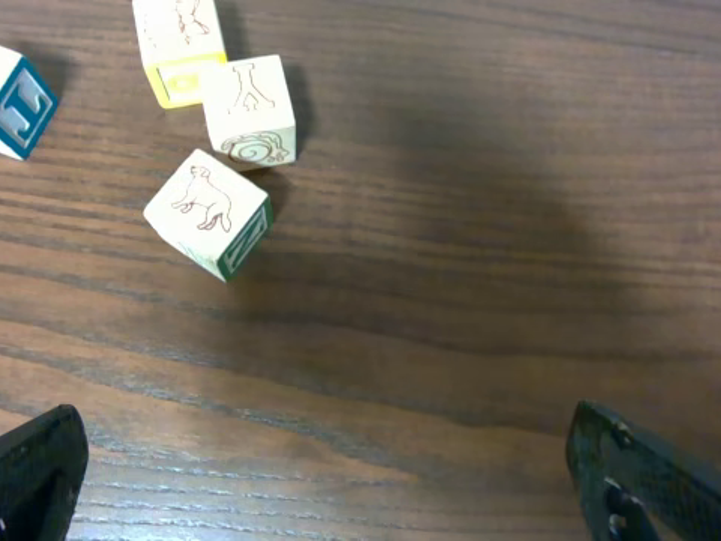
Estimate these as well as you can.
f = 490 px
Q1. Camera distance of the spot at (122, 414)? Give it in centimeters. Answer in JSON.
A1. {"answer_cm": 16.2}

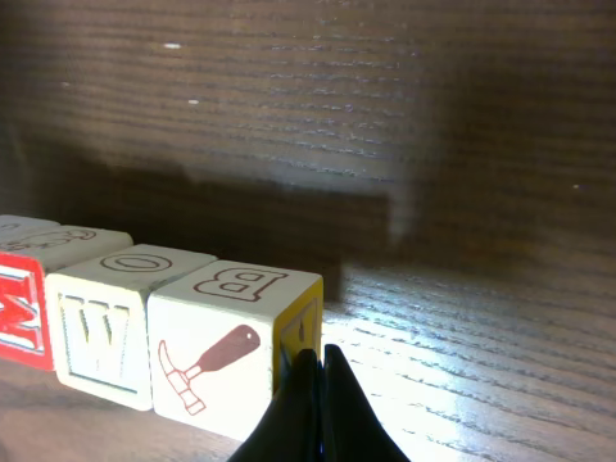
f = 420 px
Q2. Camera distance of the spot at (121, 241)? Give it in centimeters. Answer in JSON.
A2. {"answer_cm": 12.4}

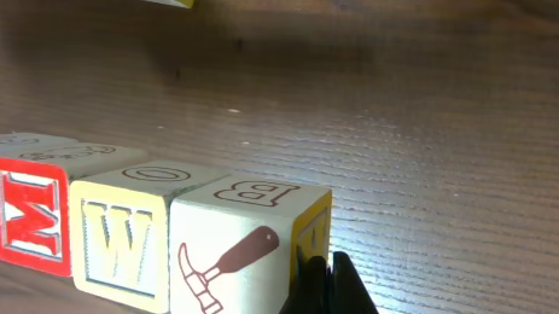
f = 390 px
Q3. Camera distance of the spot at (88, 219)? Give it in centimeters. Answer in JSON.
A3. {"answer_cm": 9.7}

